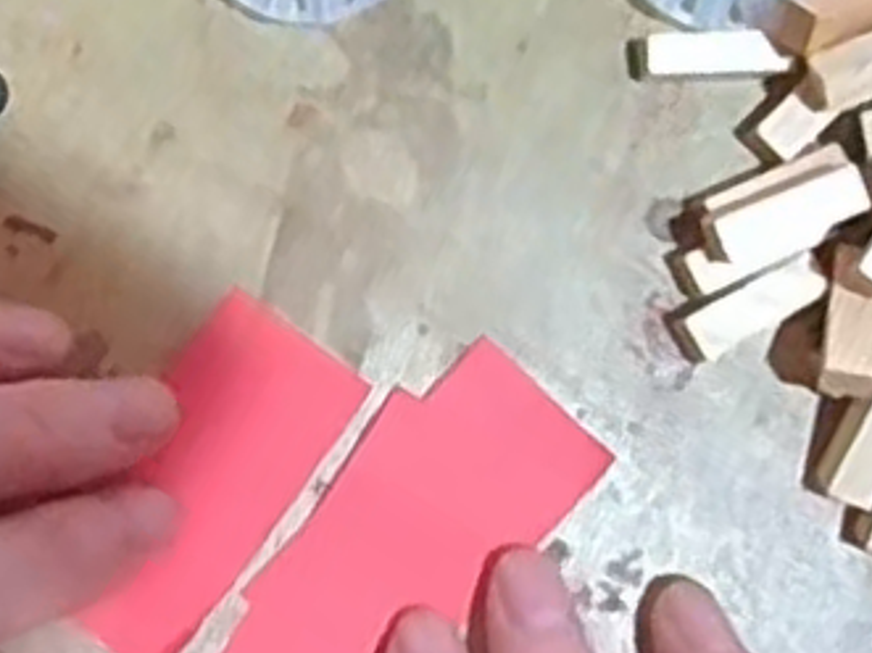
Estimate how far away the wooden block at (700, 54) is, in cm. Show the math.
Edge pixels: (628, 62), (790, 59)
Actual span ≈ 2.8 cm
Apparent span = √((790 − 628)² + (62 − 59)²) = 162 px
Focal length ≈ 1550 px
Depth = focal length × actual span ÷ apparent span = 1550 × 2.8 ÷ 162 = 26.8 cm
